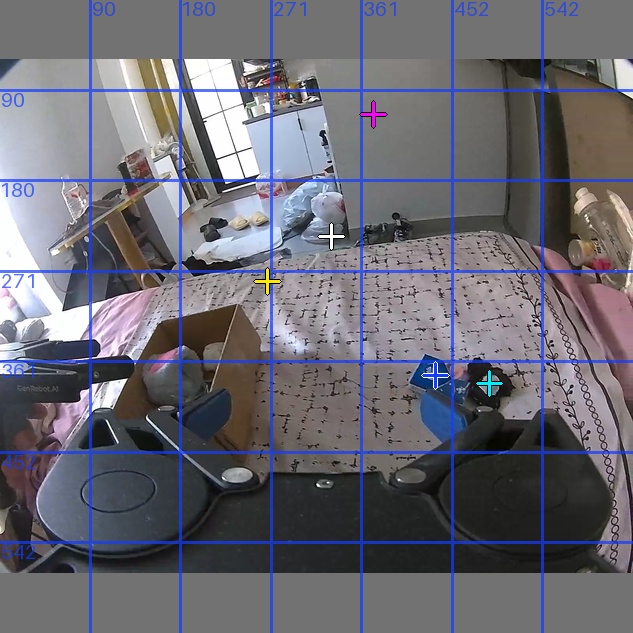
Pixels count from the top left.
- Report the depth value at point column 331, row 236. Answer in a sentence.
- It's 160.3 cm away.
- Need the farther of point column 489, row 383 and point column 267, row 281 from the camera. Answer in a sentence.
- Point column 267, row 281 lies farther out.
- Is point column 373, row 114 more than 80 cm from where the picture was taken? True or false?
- true
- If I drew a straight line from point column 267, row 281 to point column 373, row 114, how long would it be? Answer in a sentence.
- It's about 108.9 cm.
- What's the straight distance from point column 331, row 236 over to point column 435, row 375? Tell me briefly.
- Roughly 137.7 cm.
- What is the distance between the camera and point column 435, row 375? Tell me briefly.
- Close to 33.9 cm.
